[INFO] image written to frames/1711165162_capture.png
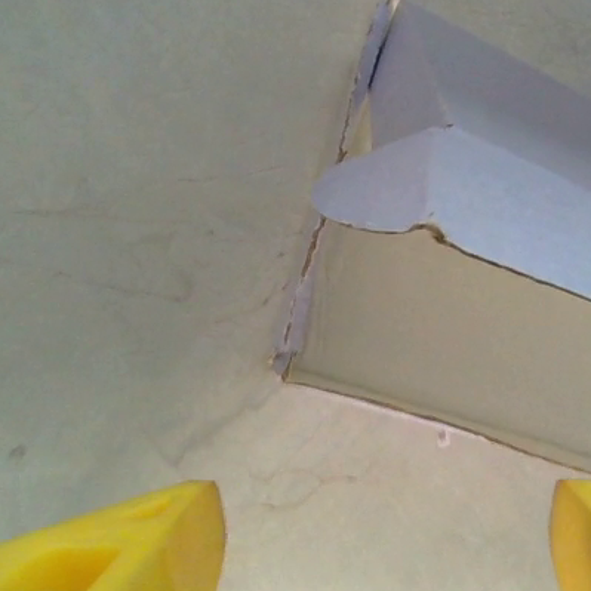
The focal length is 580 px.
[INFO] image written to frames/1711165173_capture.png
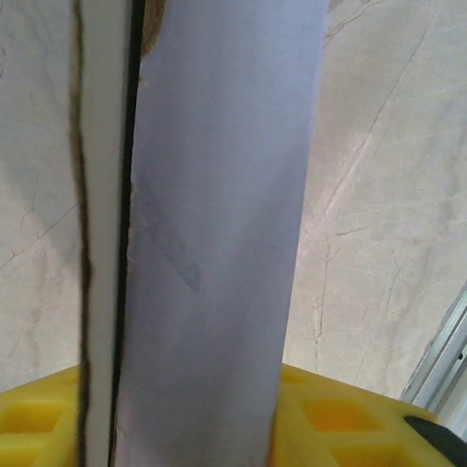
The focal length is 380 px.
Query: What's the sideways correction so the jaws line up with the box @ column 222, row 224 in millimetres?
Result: Right: 7 mm
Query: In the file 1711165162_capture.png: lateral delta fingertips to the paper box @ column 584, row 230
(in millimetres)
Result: Right: 39 mm
